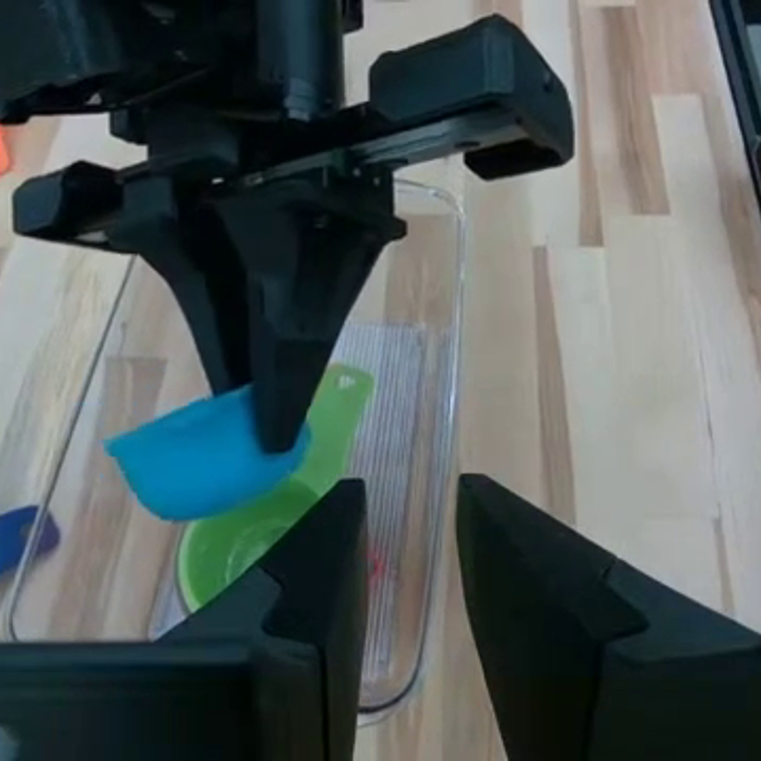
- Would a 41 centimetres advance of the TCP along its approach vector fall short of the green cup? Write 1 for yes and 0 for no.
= 0
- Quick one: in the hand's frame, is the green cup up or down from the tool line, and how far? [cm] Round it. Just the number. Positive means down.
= 12
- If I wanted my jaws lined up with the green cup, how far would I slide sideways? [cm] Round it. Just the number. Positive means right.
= -7
